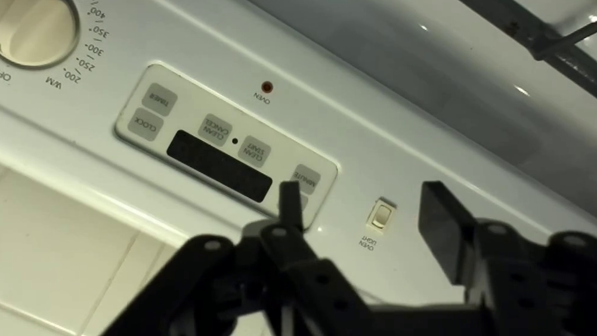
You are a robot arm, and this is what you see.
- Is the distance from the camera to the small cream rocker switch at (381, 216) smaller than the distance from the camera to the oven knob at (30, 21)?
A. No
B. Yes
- A
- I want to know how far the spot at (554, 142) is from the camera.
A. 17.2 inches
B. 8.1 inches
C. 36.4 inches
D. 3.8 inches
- A
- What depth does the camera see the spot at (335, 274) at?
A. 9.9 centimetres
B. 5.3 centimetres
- A
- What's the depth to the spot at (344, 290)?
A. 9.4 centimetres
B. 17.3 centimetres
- A
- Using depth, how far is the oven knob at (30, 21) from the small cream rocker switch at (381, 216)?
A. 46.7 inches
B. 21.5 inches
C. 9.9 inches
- C
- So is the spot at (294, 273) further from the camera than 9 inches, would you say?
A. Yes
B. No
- B
